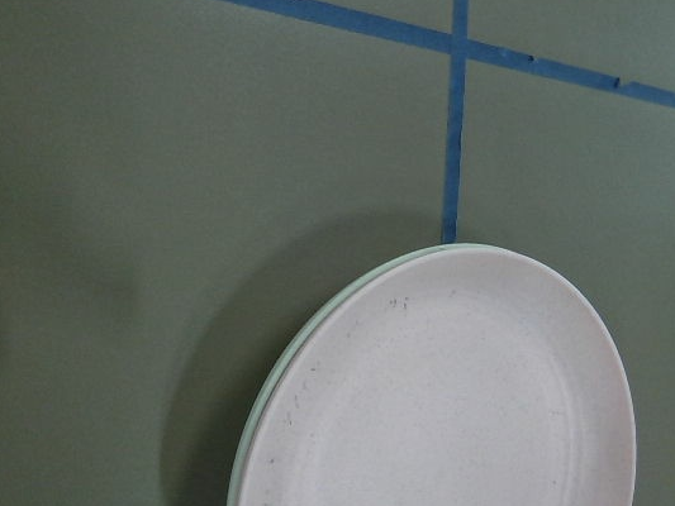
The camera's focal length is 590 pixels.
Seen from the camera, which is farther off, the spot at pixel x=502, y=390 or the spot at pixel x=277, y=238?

the spot at pixel x=502, y=390

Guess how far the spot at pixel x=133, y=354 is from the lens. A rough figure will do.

9 inches

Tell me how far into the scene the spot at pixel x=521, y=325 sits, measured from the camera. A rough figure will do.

12 inches

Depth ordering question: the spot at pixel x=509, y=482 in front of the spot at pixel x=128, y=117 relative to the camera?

no

